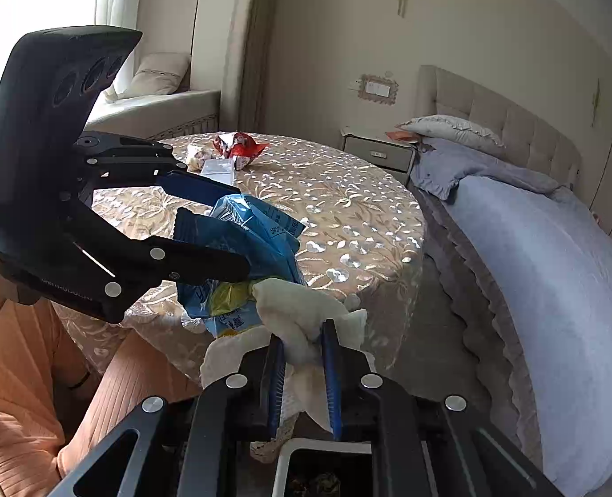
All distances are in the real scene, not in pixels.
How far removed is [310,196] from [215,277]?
13.64 inches

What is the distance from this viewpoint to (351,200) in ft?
1.521

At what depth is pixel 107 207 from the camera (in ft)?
1.178

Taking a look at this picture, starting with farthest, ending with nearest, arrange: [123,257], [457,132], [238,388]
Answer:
[457,132] > [123,257] > [238,388]

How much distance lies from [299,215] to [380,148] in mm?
1443

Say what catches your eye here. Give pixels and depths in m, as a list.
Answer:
- white-rimmed trash bin (279,483): 0.277 m
- nightstand (379,152): 1.628 m
- crumpled white tissue (301,314): 0.108 m
- red wrapper (239,145): 0.494 m

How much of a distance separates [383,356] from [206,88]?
1.663 m

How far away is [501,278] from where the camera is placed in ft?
2.358

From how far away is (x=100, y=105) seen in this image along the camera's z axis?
1096mm

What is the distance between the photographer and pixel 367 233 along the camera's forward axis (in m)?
0.374

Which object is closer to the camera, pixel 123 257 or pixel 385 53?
pixel 123 257

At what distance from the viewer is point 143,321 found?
0.203 meters

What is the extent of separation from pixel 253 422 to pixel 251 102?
1.715 metres

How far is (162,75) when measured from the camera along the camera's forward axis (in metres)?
1.226

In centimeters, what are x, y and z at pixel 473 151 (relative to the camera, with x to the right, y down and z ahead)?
(101.0, -60.3, 135.7)

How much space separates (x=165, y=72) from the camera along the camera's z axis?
4.054 ft

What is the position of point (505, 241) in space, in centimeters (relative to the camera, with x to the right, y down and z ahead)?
(66.4, -3.5, 73.5)

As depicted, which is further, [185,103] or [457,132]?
[457,132]
